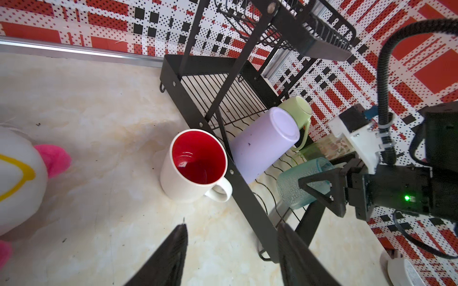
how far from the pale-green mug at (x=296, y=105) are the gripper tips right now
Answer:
33.5 centimeters
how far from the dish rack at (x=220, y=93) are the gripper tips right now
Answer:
18.8 centimeters
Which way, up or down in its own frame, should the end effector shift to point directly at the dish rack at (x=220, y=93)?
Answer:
up
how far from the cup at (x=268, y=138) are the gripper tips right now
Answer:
15.8 centimeters
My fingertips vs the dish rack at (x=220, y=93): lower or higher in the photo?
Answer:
lower
